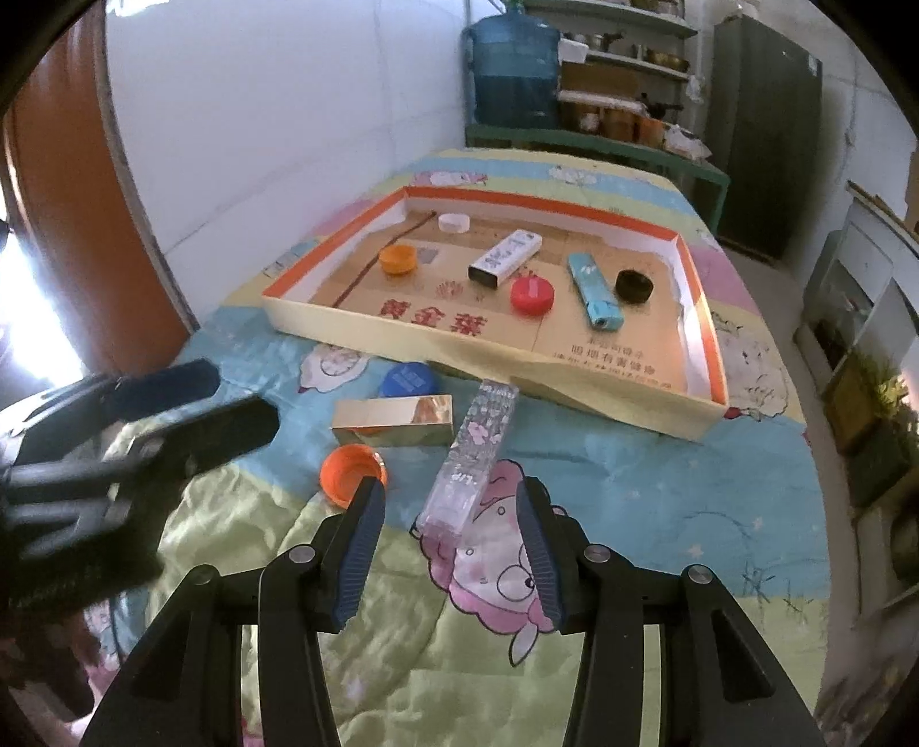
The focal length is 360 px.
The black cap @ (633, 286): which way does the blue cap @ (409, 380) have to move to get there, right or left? Right.
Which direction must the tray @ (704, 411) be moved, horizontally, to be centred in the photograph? Left.
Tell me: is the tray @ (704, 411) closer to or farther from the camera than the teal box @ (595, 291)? Closer.
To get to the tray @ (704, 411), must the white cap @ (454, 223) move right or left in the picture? Right.
